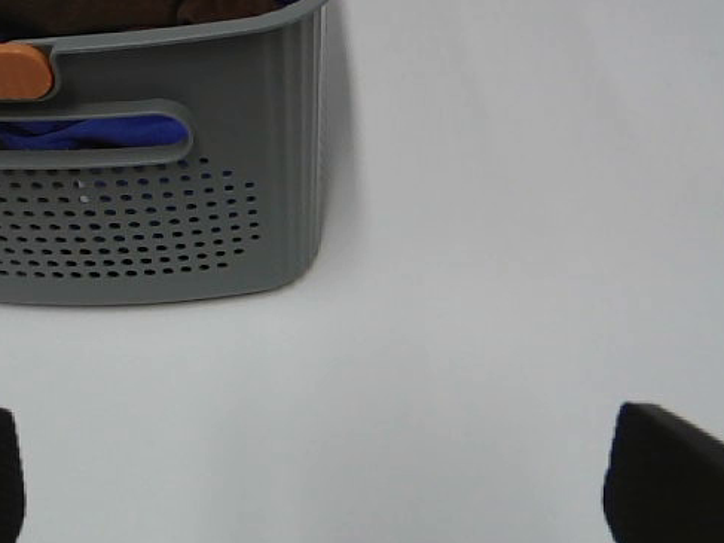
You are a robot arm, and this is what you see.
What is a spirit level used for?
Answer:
A spirit level is used to check whether a surface is perfectly horizontal or vertical.
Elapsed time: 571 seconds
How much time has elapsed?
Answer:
The elapsed time is 571 seconds.
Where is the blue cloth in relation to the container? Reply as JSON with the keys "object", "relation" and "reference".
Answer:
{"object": "blue cloth", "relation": "in", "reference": "grey basket"}
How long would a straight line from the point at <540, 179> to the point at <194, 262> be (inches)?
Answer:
~9.9 inches
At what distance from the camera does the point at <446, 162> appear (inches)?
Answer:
21.0 inches or so.
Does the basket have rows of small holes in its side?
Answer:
Yes, it does.
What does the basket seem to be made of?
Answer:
It seems to be made of plastic.
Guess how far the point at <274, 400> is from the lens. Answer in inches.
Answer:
It's about 16.1 inches away.
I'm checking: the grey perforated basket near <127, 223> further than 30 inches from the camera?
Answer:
no
